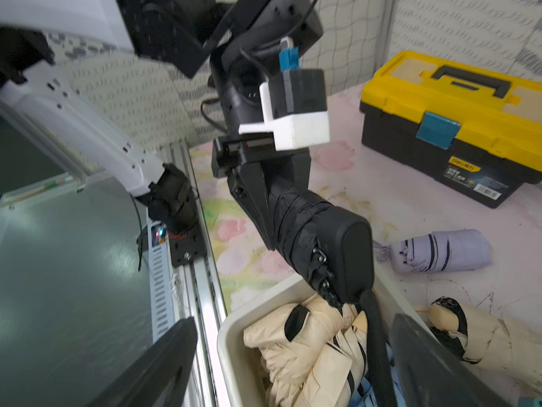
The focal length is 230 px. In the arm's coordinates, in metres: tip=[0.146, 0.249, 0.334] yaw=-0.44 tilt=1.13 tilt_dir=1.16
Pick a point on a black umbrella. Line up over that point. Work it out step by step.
Black umbrella: at (307, 229)
Where the gripper would land: (304, 370)
Error right in the picture ≈ 0.008 m
Error up in the picture ≈ 0.061 m
Picture right, in the arm's axes = (cos(yaw), sin(yaw)) = (cos(-0.44), sin(-0.44)) = (0.905, -0.426)
Picture up, in the arm's axes = (-sin(yaw), cos(yaw)) = (0.426, 0.905)
Move = error right · picture right + error up · picture up = 0.008 · (0.905, -0.426) + 0.061 · (0.426, 0.905) = (0.033, 0.052) m
Target = tip + move = (0.146, 0.249) + (0.033, 0.052) = (0.179, 0.301) m
Length of the move = √(0.033² + 0.052²) = 0.062 m
Lined up before moving (within 0.02 m)? 0.062 ≥ 0.02, so no
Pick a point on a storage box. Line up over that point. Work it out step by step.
Storage box: at (231, 332)
Where the gripper would land: (304, 370)
Error right in the picture ≈ -0.084 m
Error up in the picture ≈ 0.032 m
Picture right, in the arm's axes = (cos(yaw), sin(yaw)) = (cos(-0.44), sin(-0.44)) = (0.905, -0.426)
Picture up, in the arm's axes = (-sin(yaw), cos(yaw)) = (0.426, 0.905)
Move = error right · picture right + error up · picture up = -0.084 · (0.905, -0.426) + 0.032 · (0.426, 0.905) = (-0.062, 0.065) m
Target = tip + move = (0.146, 0.249) + (-0.062, 0.065) = (0.084, 0.314) m
Length of the move = √((-0.062)² + 0.065²) = 0.090 m
Lined up before moving (within 0.02 m)? 0.090 ≥ 0.02, so no
